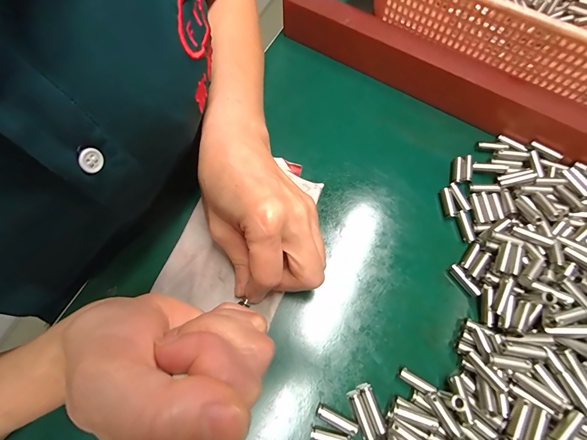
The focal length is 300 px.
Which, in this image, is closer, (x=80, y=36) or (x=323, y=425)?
(x=80, y=36)

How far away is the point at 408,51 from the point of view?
9.95 inches

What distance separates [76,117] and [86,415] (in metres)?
0.105

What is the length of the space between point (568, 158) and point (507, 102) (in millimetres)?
72

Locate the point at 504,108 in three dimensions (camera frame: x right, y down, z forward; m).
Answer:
(0.173, -0.091, 0.245)

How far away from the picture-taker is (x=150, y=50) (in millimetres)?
135

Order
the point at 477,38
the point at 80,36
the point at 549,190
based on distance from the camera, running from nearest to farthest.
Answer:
the point at 80,36, the point at 549,190, the point at 477,38

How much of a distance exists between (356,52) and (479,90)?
11.2 centimetres

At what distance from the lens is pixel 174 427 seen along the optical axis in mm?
80

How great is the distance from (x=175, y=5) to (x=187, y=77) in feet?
0.101

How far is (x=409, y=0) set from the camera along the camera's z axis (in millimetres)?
262

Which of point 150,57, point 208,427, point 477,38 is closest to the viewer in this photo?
point 208,427

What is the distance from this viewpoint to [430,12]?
0.853 feet

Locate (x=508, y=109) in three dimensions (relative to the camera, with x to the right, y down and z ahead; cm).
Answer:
(17.5, -9.0, 24.3)

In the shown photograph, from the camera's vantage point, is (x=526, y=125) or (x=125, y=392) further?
(x=526, y=125)

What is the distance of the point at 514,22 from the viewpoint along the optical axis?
0.733ft

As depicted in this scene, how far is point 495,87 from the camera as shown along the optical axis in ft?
0.782

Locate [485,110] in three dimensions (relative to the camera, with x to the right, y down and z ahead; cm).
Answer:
(16.4, -9.4, 25.4)

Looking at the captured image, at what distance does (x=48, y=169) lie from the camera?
0.377 ft

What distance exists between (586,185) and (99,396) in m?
0.330

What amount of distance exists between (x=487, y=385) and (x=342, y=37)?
292mm

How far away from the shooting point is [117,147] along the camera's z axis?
137 millimetres

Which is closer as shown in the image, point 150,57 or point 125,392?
point 125,392
